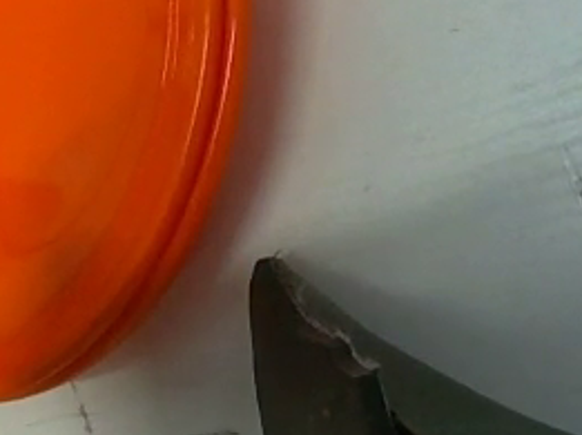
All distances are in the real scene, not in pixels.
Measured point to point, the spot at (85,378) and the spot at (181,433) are 1 inch apart.
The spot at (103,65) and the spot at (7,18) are 1 inch apart.
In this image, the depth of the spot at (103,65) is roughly 6 inches.
